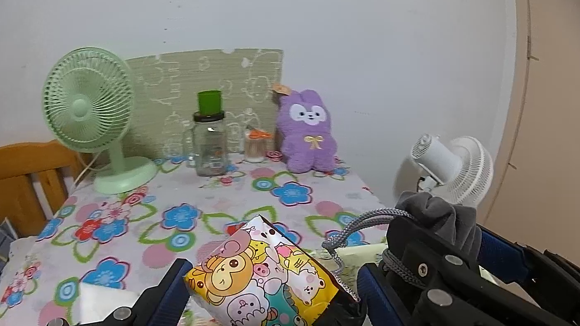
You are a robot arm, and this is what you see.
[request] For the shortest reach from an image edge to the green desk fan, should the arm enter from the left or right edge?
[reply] Left
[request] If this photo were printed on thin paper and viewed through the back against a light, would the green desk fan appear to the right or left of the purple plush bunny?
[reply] Right
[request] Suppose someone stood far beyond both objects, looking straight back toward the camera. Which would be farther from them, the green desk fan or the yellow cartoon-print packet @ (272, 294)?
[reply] The yellow cartoon-print packet
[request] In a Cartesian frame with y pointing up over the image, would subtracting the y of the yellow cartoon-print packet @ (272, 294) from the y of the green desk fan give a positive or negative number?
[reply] Positive
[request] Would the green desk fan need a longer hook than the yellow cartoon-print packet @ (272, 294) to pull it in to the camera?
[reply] Yes
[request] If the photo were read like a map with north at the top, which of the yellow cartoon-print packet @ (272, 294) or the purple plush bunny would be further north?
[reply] The purple plush bunny
